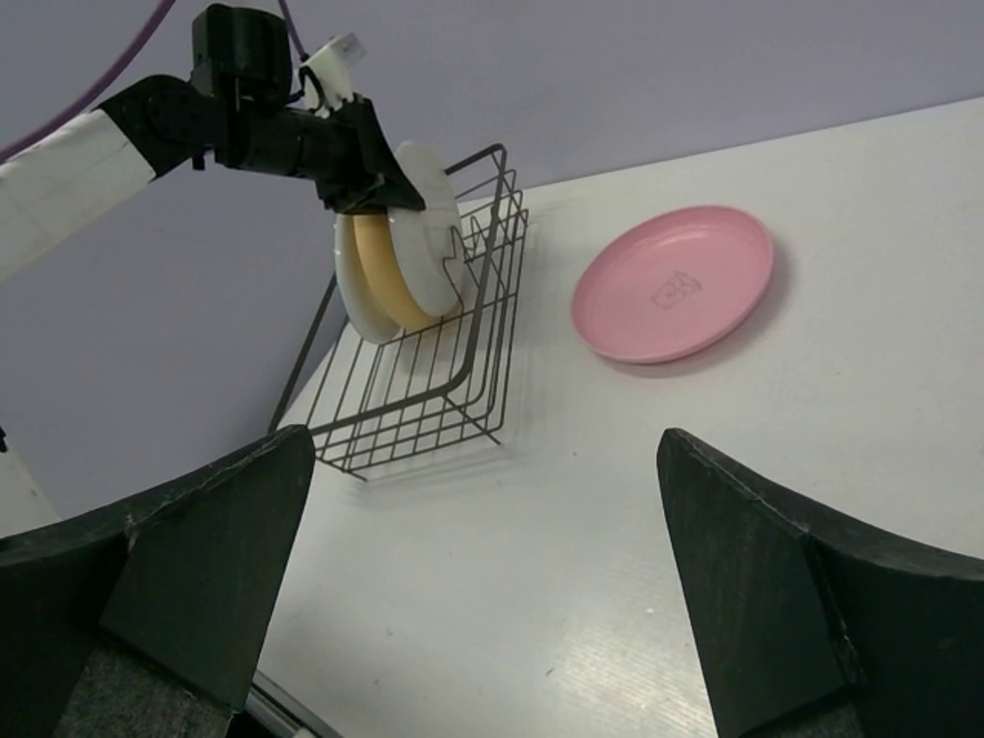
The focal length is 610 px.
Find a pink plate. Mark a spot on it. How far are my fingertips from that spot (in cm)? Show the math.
Where the fingertips would meet: at (481, 442), depth ~ 14.9 cm
Pink plate: at (678, 280), depth ~ 59.3 cm
Forward = object depth - fingertip depth = 59.3 - 14.9 = 44.4 cm
Right of the fingertips ~ 17.6 cm
Down from the fingertips ~ -10.2 cm
Straight-line distance = sqrt(forward**2 + right**2 + down**2) = sqrt(44.4**2 + 17.6**2 + (-10.2)**2) = 48.8 cm
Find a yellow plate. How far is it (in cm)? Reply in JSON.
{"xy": [374, 245], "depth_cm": 63.3}
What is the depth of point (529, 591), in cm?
47.0
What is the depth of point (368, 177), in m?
0.552
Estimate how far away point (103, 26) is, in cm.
71.7
